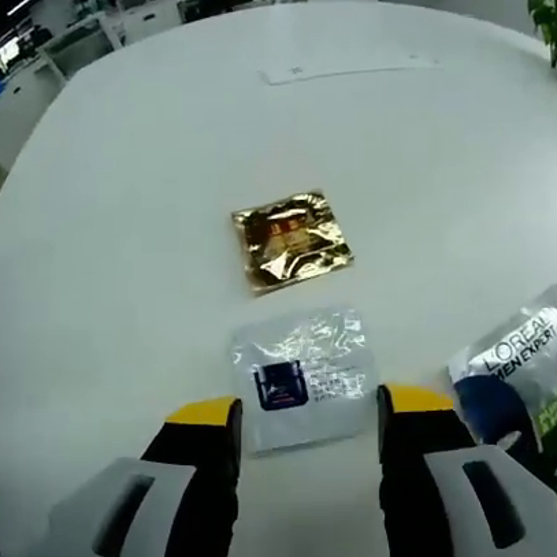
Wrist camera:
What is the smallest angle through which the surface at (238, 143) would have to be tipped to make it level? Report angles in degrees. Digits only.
0
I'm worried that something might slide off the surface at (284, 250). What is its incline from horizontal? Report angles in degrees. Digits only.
1
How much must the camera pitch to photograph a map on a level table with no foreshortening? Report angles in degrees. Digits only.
27
